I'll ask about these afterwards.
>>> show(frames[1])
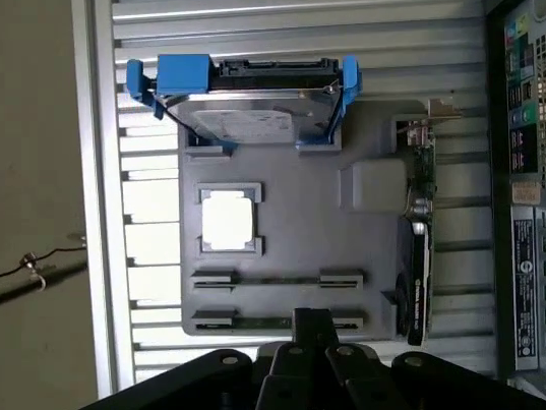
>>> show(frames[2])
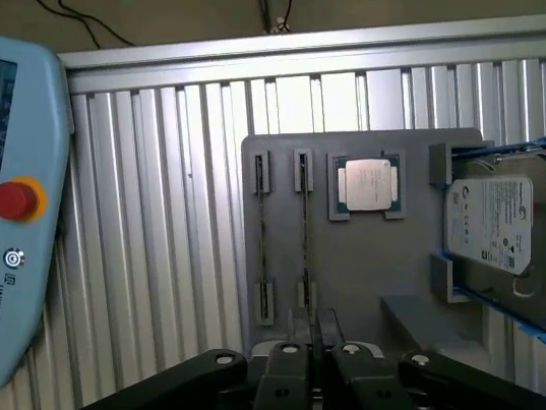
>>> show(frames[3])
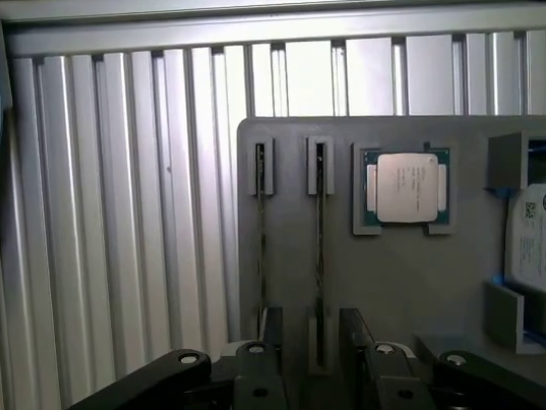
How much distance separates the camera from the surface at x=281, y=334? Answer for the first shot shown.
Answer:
Depth: 0.360 meters.
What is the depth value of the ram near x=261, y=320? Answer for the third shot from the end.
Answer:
0.357 meters.
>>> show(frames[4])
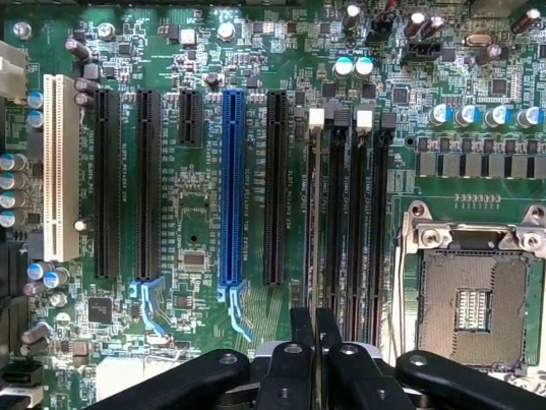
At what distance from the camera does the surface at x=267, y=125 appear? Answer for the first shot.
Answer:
The surface at x=267, y=125 sits about 0.272 meters away.
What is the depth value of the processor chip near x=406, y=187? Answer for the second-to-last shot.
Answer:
The camera is 0.244 meters from the processor chip near x=406, y=187.
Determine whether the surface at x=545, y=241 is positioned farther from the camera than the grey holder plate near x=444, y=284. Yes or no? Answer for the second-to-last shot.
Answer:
no
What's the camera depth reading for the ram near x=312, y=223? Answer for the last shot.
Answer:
0.189 meters or so.
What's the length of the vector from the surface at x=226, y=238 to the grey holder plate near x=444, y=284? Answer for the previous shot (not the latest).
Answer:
About 0.148 meters, straight-line.
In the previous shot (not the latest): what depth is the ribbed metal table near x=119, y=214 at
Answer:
The ribbed metal table near x=119, y=214 sits about 0.272 meters away.
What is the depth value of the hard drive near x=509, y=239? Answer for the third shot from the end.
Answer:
Depth: 0.244 meters.
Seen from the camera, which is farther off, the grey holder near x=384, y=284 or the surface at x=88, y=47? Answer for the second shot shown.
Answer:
The surface at x=88, y=47.
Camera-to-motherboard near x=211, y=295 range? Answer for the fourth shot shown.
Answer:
0.197 meters from the camera.
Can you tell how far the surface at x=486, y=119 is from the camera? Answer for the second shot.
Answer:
0.347 meters or so.
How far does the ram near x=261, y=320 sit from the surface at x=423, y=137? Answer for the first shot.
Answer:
That's roughly 0.206 meters.
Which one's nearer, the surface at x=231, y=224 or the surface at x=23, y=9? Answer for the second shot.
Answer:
The surface at x=231, y=224 is in front.
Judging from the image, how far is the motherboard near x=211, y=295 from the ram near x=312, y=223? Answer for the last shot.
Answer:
Roughly 0.061 meters.
